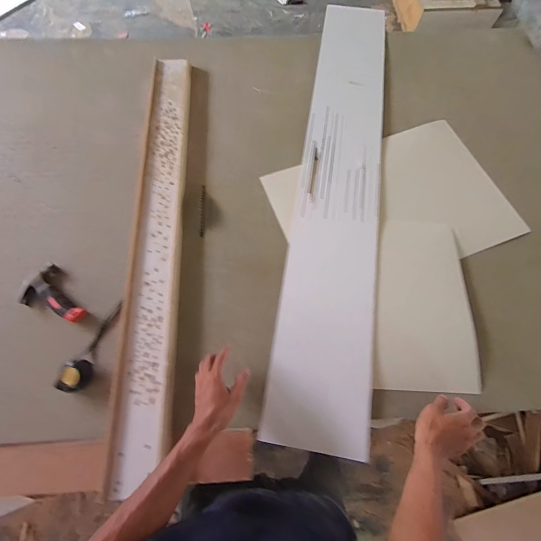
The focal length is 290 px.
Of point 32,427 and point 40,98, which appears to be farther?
point 40,98

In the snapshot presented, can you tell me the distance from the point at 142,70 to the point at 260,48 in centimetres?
39.5

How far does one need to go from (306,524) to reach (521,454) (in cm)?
121.7

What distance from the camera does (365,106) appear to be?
85.7cm

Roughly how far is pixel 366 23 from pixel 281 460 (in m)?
1.66

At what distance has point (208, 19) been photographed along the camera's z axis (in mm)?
1995

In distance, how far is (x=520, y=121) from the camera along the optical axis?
0.81 metres

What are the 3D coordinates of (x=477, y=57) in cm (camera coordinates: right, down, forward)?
(74.2, -76.4, 102.3)

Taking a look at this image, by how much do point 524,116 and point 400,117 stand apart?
33.4 centimetres

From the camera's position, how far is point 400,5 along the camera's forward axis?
2.01 metres

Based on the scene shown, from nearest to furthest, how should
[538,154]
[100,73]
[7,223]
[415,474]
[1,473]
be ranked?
1. [415,474]
2. [1,473]
3. [7,223]
4. [538,154]
5. [100,73]

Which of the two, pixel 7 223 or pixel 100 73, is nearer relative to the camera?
pixel 7 223

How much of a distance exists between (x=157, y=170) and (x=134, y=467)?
0.68 meters

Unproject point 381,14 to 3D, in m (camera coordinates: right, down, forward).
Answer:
(0.391, -0.902, 1.004)

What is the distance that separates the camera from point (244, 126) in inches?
33.67

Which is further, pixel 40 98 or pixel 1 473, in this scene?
pixel 40 98

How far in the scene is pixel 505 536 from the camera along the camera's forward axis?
1038 millimetres

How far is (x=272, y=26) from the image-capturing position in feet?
6.58

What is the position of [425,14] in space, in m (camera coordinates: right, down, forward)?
(1.007, -1.666, 1.854)

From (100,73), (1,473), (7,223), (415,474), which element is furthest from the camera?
(100,73)

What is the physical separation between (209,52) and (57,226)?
28.66 inches

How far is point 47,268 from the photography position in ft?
2.20

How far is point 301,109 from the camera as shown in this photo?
35.09 inches
